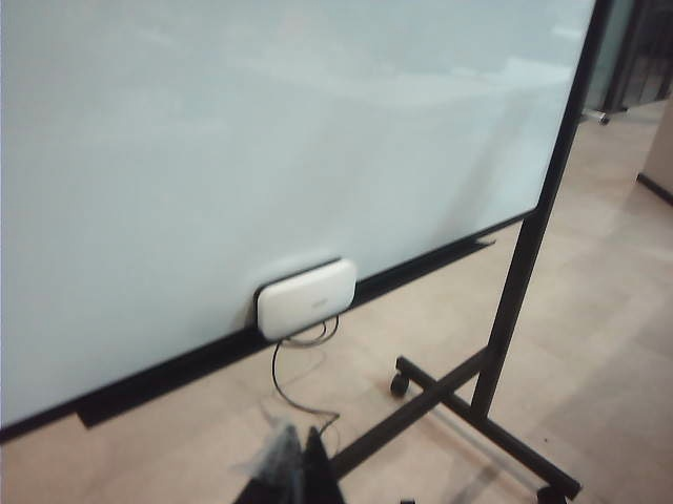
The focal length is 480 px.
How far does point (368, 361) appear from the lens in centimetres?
146.4

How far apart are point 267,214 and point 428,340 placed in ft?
3.960

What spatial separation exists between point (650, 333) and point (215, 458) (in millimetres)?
1514

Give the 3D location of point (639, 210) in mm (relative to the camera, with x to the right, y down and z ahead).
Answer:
(1677, -244, 2736)

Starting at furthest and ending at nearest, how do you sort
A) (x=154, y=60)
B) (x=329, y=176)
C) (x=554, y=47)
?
(x=554, y=47) → (x=329, y=176) → (x=154, y=60)

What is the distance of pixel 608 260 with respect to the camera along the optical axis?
2.166m

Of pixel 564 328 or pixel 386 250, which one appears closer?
pixel 386 250

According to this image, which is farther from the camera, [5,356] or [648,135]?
[648,135]

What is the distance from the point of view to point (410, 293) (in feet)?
5.962

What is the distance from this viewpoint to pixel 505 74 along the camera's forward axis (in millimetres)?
641

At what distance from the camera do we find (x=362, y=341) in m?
1.544

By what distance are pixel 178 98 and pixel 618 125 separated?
199.23 inches

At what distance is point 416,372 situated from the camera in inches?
50.89

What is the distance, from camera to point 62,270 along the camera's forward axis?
13.97 inches

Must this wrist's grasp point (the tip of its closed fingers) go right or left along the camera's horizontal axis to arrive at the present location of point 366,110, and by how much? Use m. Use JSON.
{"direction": "right", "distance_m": 0.031}

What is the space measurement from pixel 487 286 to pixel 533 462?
90.8 cm

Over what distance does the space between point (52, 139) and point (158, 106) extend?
74 mm

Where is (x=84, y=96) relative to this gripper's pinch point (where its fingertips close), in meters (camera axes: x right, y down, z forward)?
(-0.164, -0.142, 0.223)

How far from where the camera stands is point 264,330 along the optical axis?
1.620ft

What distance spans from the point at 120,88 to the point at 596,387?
152.5 centimetres

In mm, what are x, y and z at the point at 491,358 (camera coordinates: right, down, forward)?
(331, 240, 1086)

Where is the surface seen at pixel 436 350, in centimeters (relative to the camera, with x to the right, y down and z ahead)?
(29.3, 31.2, 153.2)

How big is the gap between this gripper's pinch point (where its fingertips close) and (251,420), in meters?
1.230

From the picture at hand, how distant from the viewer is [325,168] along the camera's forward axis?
19.29 inches

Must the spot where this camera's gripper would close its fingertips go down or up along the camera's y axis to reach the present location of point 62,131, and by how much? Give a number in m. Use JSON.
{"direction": "up", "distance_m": 0.119}

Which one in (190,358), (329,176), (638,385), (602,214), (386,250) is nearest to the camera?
(190,358)

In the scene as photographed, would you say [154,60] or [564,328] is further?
[564,328]
